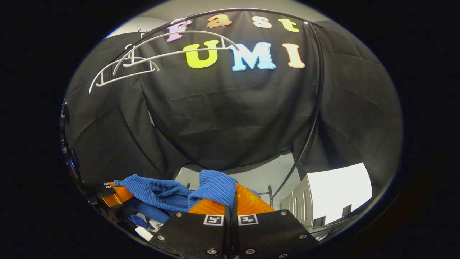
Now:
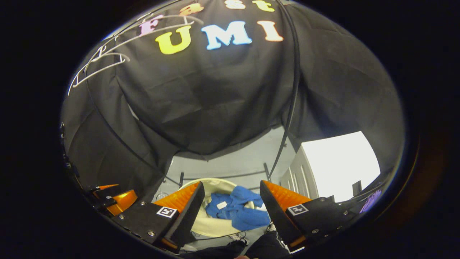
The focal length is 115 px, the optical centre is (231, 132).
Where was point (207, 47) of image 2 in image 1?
[233, 68]
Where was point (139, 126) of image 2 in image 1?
[155, 134]
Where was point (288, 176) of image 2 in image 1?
[289, 199]
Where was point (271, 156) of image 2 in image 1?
[277, 180]
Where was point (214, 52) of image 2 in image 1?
[239, 73]
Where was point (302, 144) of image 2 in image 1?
[308, 174]
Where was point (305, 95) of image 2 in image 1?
[317, 125]
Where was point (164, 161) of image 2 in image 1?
[173, 170]
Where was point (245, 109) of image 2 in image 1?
[260, 134]
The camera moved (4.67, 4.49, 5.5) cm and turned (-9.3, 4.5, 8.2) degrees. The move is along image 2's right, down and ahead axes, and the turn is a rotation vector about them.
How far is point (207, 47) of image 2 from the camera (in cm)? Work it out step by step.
Same point in image 1: (233, 68)
Lens distortion: too large to triangulate
Estimated depth ≈ 61.0 cm
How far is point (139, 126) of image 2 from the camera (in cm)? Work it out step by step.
Same point in image 1: (155, 134)
Lens distortion: too large to triangulate
Estimated depth ≈ 88.6 cm
